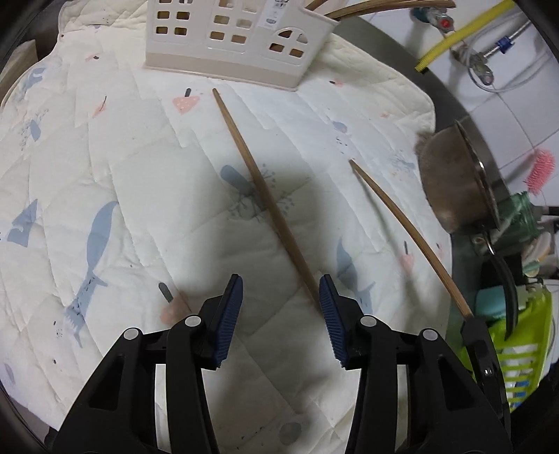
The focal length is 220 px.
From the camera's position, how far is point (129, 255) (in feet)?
0.37

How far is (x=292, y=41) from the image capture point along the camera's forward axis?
6.10 inches

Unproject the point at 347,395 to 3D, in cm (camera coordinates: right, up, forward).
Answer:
(5.4, -14.2, 13.2)

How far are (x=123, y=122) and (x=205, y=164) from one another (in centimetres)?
9.4

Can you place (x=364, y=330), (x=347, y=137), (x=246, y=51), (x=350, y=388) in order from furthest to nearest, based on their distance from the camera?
(x=347, y=137) > (x=246, y=51) > (x=350, y=388) > (x=364, y=330)

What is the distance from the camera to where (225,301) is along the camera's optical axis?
92mm

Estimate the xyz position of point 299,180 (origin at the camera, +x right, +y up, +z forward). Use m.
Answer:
(0.015, 0.038, 0.179)

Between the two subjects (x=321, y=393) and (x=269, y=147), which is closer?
(x=321, y=393)

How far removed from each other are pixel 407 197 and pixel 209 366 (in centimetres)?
26.8

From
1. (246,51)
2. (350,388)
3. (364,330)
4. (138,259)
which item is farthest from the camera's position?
(246,51)

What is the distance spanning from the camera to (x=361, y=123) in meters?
0.25

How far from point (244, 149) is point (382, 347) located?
163 mm

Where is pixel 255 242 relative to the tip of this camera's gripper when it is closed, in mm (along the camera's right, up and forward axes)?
(-18, 23, 18)

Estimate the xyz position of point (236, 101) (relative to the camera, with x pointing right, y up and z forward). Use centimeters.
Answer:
(-4.5, 12.2, 18.4)

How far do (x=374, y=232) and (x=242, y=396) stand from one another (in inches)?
7.05

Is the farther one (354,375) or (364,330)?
(354,375)

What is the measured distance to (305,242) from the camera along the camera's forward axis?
0.530 feet

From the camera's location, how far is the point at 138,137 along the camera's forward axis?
0.14 meters

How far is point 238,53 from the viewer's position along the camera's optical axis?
164mm

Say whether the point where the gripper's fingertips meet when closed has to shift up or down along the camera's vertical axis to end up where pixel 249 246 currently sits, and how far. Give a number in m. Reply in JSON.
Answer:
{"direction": "up", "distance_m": 0.020}

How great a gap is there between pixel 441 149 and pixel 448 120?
218mm

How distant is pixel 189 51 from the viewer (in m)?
0.15

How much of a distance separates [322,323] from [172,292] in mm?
107

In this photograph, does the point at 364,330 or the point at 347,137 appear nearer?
the point at 364,330

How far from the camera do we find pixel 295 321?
140 mm

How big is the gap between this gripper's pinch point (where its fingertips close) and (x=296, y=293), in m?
0.02

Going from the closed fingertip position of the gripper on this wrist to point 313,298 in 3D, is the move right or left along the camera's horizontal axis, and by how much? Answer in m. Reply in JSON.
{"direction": "right", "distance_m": 0.023}
